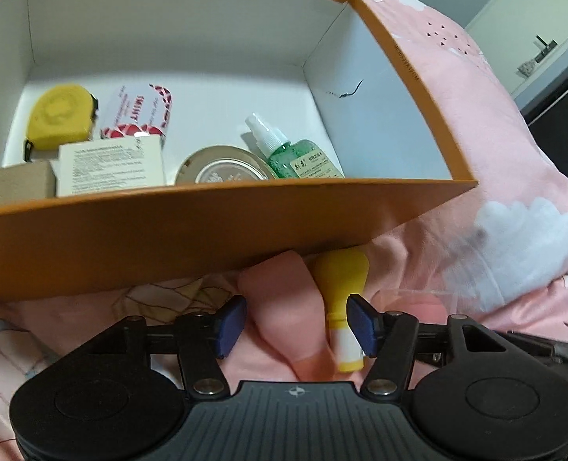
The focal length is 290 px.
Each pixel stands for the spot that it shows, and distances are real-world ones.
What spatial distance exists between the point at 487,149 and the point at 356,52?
0.468 feet

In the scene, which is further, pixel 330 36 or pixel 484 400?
pixel 330 36

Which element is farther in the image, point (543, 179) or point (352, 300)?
point (543, 179)

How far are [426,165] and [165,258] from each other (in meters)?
0.17

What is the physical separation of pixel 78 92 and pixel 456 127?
0.987 feet

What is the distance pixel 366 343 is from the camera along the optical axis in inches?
4.18

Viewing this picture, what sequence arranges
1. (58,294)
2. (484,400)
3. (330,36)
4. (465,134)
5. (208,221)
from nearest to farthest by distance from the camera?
(484,400), (208,221), (58,294), (465,134), (330,36)

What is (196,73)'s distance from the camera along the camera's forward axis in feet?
0.75

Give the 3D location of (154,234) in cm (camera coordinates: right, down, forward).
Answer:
(-4.3, 0.1, 9.2)

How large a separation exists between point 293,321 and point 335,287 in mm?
41

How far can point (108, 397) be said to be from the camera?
0.05 meters

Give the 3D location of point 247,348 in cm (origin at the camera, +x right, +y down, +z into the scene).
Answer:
(-2.3, 7.1, 16.7)

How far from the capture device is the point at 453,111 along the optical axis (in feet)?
0.71

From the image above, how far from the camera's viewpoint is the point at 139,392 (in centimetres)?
5.4

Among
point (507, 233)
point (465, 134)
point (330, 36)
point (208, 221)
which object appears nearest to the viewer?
point (208, 221)

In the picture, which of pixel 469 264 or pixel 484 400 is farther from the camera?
pixel 469 264

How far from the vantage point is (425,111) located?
0.584ft

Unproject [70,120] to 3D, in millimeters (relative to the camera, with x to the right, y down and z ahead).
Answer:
(-144, -74, 149)

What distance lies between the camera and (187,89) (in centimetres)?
21.9

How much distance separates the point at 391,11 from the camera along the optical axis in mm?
653

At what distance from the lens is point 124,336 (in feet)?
0.26

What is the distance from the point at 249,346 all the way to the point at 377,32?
25.9 cm

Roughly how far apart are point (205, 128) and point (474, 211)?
8.55 inches
